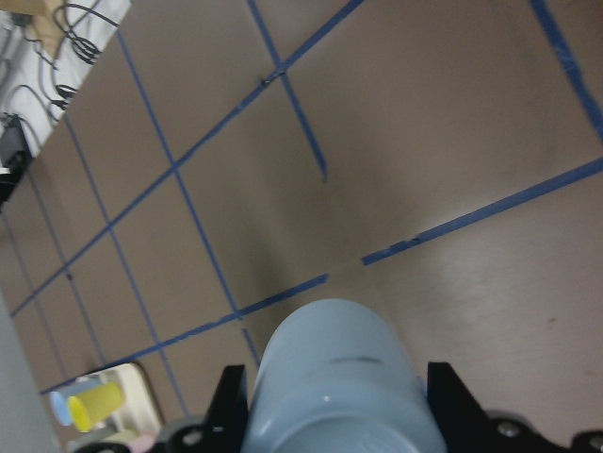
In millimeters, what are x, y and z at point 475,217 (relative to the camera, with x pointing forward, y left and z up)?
(403, -158, 8)

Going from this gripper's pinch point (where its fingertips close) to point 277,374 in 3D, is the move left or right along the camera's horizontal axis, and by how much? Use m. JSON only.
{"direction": "left", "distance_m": 0.021}

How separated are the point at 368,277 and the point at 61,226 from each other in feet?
2.42

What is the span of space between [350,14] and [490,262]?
27.6cm

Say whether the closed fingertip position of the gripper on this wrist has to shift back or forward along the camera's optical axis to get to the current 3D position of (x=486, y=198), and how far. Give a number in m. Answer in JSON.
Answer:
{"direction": "forward", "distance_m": 0.233}

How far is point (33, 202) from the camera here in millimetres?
997

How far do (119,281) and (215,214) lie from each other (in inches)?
12.93

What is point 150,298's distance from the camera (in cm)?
77.7

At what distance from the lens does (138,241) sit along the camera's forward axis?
29.95 inches

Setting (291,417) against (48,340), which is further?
(48,340)

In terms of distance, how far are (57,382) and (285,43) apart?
1.10 metres

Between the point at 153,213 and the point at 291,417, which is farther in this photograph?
the point at 153,213

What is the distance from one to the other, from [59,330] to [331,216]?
2.870ft

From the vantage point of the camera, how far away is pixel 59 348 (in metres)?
1.08

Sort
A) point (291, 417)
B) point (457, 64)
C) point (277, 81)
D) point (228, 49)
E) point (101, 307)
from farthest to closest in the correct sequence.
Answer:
point (101, 307)
point (228, 49)
point (277, 81)
point (457, 64)
point (291, 417)

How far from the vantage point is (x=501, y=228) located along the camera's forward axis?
391mm

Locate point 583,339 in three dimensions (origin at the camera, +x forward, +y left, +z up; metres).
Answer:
(0.370, -0.238, -0.096)

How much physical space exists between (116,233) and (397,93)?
59.2 cm

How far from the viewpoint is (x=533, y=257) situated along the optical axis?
0.38m

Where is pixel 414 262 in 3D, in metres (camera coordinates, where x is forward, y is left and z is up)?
(0.451, -0.114, -0.037)

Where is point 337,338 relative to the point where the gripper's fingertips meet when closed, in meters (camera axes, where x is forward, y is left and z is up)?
(0.003, -0.001, 0.016)

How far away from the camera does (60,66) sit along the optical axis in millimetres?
1321

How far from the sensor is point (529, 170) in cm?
36.8

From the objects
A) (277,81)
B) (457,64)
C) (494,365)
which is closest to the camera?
(457,64)

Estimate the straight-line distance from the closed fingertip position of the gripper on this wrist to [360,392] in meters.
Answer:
0.03

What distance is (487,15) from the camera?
36.1 centimetres

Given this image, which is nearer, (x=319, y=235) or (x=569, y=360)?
(x=569, y=360)
